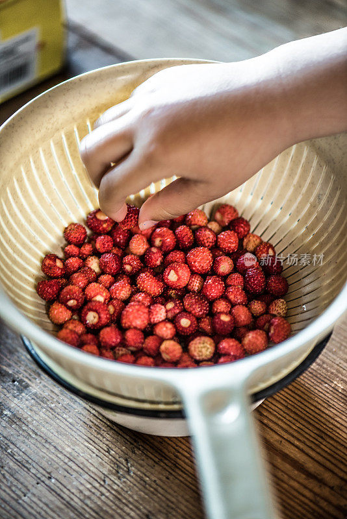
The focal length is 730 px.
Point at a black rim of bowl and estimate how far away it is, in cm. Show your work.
Pixel: (172, 413)
Edges: (47, 374), (318, 356)
Span in pixels = √((318 - 47)² + (374 - 356)²) = 272 px
Real span ≈ 13.0 cm
Distance = focal length · real span / span in pixels = 730 · 13.0 / 272 = 34.9 cm
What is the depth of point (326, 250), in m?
0.404
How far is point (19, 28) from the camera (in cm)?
48.1
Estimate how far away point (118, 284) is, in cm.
41.2
